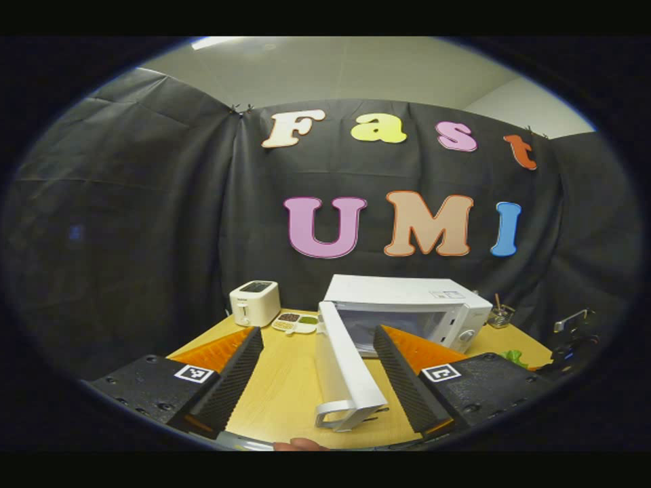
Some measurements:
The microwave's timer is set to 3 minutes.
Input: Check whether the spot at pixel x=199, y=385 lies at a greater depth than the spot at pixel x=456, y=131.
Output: No
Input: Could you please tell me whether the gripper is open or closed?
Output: It is open
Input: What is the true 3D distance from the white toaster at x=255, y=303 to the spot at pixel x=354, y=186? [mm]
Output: 574
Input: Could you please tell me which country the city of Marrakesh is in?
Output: Morocco
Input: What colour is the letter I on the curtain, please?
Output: The letter I is blue.
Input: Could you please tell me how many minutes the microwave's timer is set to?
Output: 3 minutes
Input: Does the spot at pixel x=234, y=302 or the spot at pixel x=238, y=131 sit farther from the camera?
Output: spot at pixel x=238, y=131
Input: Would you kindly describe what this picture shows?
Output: A gripper is held over a wooden table with kitchen appliances on it, in front of a black curtain decorated with colourful letters.
